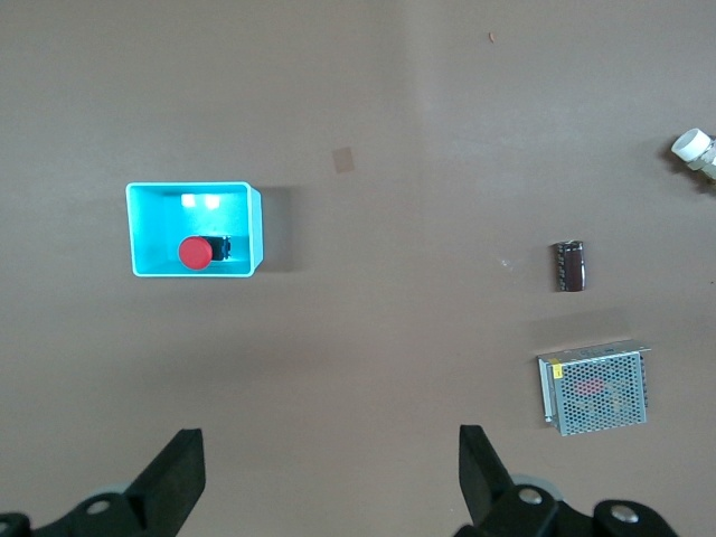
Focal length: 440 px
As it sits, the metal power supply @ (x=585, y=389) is 1.5 in tall.
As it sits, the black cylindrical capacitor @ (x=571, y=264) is 1.1 in tall.
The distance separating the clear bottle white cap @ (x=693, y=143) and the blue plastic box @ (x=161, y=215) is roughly 25.5 in.
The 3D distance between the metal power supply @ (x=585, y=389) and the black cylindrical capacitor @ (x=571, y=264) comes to 6.3 in.
